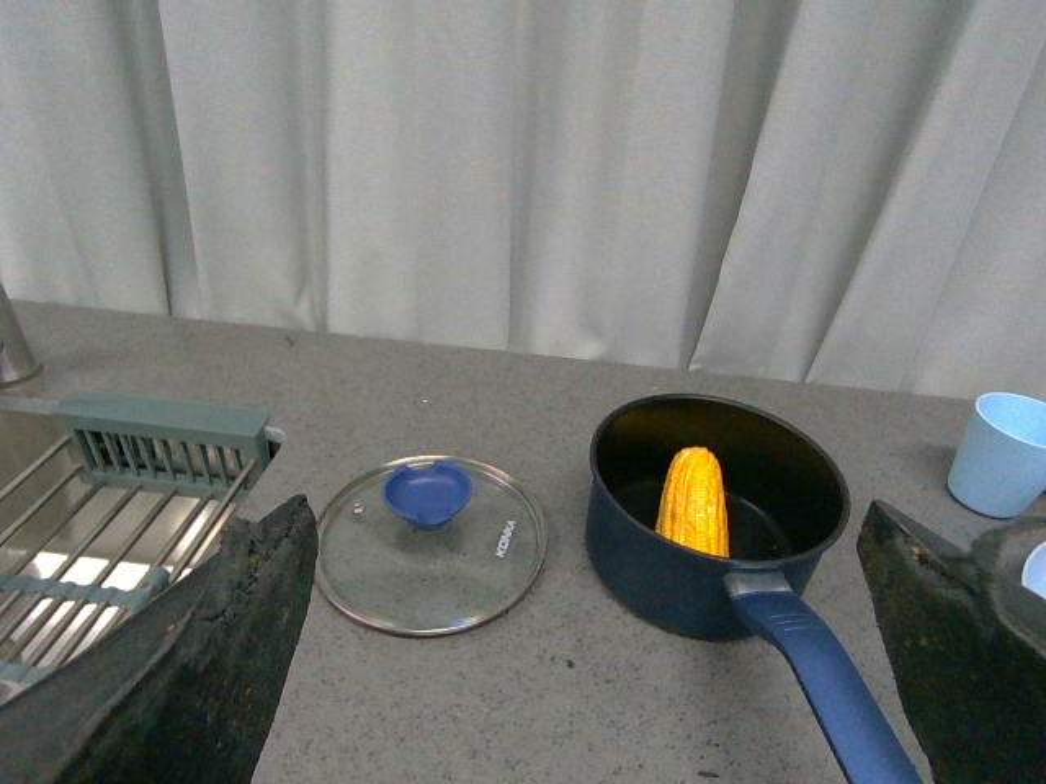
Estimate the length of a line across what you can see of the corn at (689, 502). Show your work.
Actual size ≈ 4.3 cm
Endpoints: (661, 502), (724, 502)
Size in the image = 724 - 661 = 63 px
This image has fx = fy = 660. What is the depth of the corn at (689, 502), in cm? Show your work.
Depth = focal length · actual size / size in the image = 660 · 4.3 / 63 = 45.0 cm
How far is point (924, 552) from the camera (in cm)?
8.4
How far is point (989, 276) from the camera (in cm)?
62.9
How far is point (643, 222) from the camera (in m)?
0.619
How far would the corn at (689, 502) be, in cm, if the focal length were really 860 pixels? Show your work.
Depth = focal length · actual size / size in the image = 860 · 4.3 / 63 = 58.7 cm
